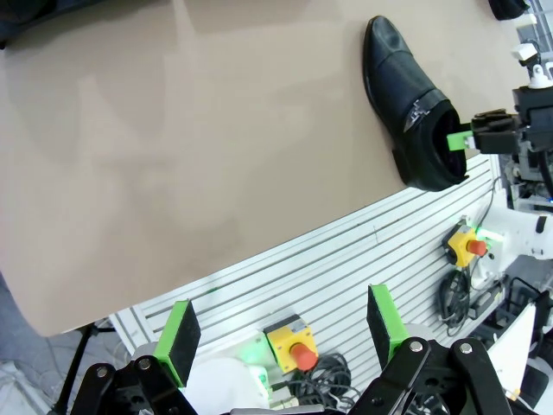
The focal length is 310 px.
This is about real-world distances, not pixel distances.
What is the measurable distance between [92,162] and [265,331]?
416 mm

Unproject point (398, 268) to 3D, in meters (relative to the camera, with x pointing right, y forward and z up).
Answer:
(0.273, 0.673, -0.127)

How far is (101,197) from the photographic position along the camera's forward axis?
313 mm

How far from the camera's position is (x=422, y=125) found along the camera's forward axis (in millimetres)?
373

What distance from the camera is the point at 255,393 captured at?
1.483ft

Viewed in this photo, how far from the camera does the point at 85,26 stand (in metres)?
0.272

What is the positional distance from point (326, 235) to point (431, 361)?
0.499 metres

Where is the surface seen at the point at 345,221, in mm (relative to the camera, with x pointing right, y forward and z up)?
(128, 600, -17)

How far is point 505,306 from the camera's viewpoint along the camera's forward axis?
208.5cm

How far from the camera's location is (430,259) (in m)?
0.712

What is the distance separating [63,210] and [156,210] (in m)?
0.113

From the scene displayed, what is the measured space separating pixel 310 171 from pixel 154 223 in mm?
206

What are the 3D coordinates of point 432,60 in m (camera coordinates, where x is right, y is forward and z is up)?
(0.274, 0.467, 0.273)

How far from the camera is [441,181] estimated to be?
0.398m

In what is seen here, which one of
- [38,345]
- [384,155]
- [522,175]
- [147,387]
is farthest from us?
[522,175]

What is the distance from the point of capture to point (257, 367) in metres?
0.553

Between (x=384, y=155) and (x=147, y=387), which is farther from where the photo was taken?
(x=384, y=155)

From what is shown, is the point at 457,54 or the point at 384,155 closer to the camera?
the point at 384,155

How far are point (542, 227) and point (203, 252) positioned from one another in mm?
770

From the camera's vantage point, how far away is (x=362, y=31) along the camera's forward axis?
40.8cm

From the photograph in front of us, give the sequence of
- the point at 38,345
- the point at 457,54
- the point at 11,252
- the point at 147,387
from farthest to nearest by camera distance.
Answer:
the point at 38,345, the point at 457,54, the point at 11,252, the point at 147,387

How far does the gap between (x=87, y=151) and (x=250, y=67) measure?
0.713 ft

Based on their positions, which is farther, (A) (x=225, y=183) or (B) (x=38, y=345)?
(B) (x=38, y=345)
